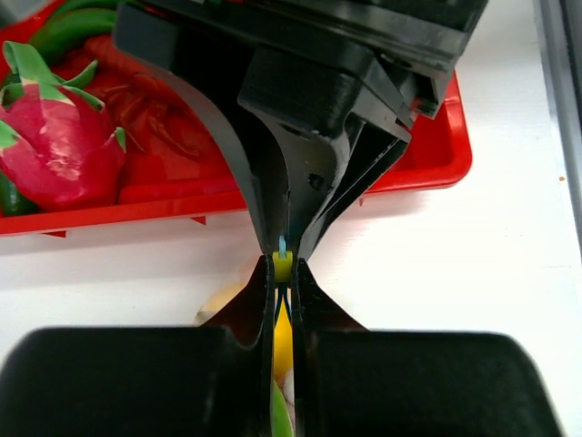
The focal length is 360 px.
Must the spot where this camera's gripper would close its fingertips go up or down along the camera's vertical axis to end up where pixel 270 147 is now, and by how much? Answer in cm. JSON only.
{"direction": "up", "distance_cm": 4.6}

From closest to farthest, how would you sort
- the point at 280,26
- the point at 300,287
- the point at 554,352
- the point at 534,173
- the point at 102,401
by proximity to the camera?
the point at 102,401 → the point at 280,26 → the point at 300,287 → the point at 554,352 → the point at 534,173

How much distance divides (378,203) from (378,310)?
0.315 ft

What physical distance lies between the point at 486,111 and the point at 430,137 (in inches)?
3.67

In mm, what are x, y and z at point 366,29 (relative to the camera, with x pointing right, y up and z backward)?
(13, 35, -64)

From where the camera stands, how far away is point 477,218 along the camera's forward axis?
1.029 ft

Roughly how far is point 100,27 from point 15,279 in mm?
262

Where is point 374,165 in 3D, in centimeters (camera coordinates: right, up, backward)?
(3.6, 2.5, -15.6)

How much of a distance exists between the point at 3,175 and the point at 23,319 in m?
0.140

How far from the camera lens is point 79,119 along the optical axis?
0.939ft

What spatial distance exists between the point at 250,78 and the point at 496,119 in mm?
332

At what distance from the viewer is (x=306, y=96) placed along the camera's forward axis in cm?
6.7

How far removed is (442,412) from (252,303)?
69 millimetres

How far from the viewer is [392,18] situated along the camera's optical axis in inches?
2.47

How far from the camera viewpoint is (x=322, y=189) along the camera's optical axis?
111 mm

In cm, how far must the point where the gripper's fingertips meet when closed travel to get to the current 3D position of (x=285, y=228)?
2.6

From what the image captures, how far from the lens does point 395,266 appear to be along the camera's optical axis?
0.314 metres

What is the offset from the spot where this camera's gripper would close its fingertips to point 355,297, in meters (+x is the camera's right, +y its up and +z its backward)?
(0.057, -0.047, -0.164)

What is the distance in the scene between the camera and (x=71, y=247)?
1.158 feet

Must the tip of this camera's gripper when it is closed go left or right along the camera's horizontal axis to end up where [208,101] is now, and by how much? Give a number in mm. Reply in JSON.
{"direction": "left", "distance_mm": 20}

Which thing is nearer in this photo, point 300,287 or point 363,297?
point 300,287

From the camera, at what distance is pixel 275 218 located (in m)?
0.157

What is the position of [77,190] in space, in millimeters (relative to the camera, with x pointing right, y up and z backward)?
(-173, 25, -283)

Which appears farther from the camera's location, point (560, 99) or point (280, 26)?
point (560, 99)

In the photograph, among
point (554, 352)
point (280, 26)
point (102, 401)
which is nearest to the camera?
point (102, 401)

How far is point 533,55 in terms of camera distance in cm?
33.6

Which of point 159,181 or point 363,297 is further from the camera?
point 159,181
